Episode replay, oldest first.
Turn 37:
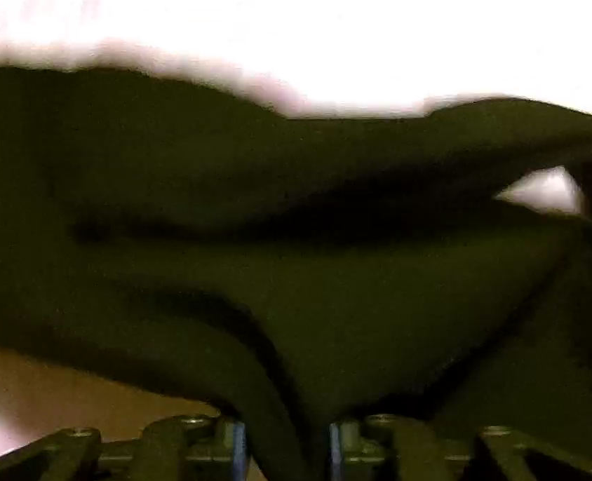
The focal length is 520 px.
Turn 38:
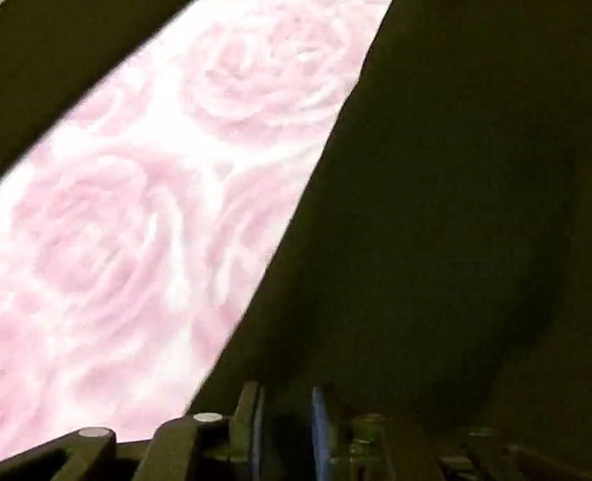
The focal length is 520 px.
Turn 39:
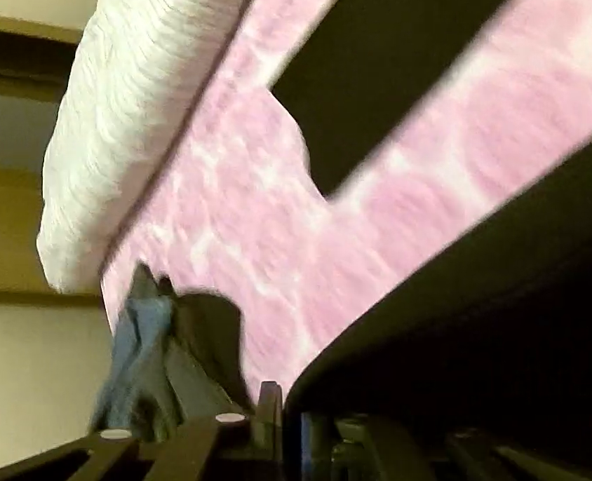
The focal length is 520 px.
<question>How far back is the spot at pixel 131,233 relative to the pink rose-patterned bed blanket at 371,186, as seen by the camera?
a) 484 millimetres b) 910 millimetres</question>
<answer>a</answer>
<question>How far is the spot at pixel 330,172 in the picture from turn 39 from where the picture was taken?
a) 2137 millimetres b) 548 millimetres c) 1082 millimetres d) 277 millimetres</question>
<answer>b</answer>
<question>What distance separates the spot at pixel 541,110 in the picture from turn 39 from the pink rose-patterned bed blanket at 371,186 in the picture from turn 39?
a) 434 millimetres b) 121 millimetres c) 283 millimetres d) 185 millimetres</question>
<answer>d</answer>
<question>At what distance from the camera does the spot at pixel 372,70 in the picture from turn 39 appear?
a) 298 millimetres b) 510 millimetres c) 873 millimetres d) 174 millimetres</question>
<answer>b</answer>
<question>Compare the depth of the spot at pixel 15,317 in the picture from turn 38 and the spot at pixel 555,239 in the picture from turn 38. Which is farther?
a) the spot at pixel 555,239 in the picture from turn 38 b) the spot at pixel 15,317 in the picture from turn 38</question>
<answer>b</answer>
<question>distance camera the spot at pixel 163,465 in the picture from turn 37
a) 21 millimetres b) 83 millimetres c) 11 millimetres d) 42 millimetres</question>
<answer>b</answer>
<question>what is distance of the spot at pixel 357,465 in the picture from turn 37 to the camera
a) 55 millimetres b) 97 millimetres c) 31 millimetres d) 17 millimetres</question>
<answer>b</answer>
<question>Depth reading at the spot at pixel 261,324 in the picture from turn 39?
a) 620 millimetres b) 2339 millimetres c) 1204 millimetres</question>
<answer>a</answer>
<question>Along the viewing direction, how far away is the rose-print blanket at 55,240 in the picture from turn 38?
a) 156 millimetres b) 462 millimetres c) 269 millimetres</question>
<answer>c</answer>
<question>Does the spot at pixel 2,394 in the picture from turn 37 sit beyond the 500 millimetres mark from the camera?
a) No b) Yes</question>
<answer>a</answer>
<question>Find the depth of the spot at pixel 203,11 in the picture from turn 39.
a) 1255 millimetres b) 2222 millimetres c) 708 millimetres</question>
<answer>c</answer>
